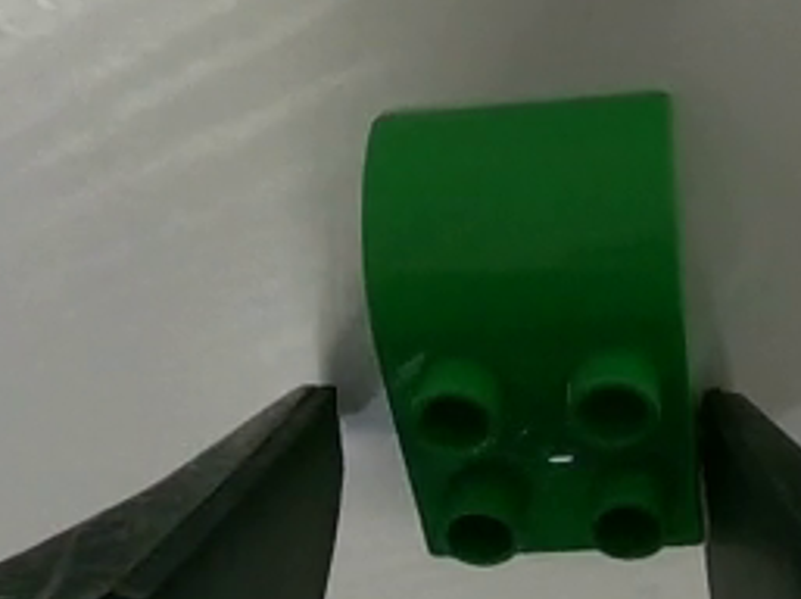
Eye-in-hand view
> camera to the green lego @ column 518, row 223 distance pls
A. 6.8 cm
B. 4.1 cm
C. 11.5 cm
C
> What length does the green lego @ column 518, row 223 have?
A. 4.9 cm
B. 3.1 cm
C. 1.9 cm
A
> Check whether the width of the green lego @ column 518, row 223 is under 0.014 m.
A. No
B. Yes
A
